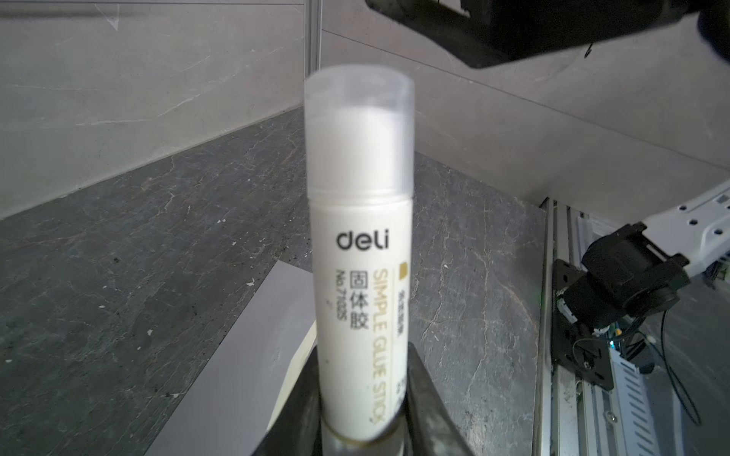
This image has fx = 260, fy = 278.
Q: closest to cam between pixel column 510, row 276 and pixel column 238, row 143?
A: Pixel column 510, row 276.
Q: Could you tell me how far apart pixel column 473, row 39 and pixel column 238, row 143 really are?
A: 57.8 cm.
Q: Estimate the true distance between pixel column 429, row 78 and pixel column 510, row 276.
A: 47.5 cm.
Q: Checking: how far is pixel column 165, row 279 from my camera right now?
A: 33.2 cm.
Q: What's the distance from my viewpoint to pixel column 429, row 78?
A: 64.0 cm.
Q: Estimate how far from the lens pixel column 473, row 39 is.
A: 11.0 cm.
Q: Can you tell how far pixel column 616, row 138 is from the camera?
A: 51.2 cm.
